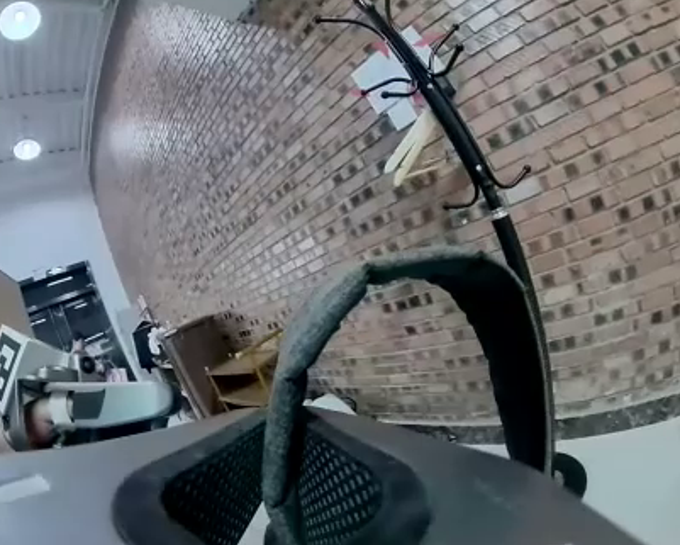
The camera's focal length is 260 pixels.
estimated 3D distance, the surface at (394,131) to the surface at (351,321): 860 millimeters.
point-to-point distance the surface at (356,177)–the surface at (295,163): 339 millimeters.
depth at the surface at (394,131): 922 millimeters.
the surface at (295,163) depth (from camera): 1190 millimeters.
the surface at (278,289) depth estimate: 1491 millimeters.
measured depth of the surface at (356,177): 1054 millimeters.
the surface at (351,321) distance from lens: 1267 millimeters.
